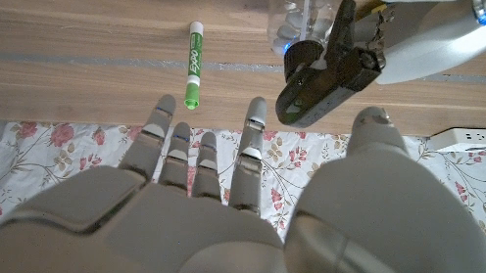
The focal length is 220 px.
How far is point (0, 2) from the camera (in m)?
0.276
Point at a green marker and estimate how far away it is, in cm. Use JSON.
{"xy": [191, 102], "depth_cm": 27.3}
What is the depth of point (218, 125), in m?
0.611
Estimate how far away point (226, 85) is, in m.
0.440
